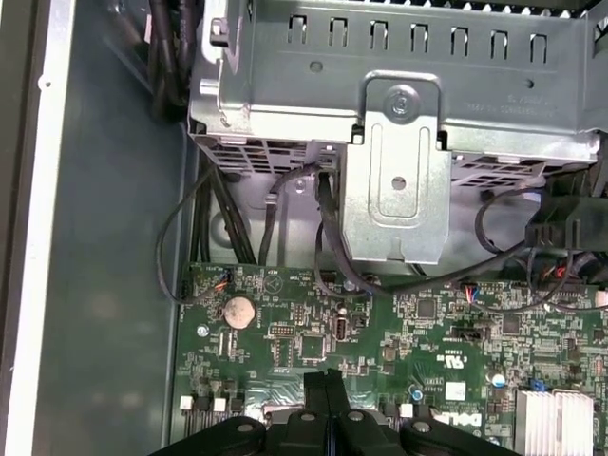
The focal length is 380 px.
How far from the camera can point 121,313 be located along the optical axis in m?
0.17

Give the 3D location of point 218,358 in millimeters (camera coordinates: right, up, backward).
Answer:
(-54, -83, -245)

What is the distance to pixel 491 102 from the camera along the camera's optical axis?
173 mm

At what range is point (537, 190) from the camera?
0.773ft

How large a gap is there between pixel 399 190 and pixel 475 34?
82 mm

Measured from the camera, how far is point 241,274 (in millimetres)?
249

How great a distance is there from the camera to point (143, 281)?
0.19m

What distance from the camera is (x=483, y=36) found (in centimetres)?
17.4

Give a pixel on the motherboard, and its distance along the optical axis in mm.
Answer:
(304, 324), 248 mm

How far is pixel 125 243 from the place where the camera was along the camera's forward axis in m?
0.17

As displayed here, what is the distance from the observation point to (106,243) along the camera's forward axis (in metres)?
0.15

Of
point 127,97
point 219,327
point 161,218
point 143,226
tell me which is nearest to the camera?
point 127,97

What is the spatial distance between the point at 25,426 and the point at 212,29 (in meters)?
0.12

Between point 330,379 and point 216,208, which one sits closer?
point 330,379

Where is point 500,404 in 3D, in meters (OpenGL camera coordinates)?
(0.132, -0.114, -0.248)

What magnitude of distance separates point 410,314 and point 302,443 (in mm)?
176

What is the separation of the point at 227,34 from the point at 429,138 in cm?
10.0

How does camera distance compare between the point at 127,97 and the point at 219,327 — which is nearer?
the point at 127,97
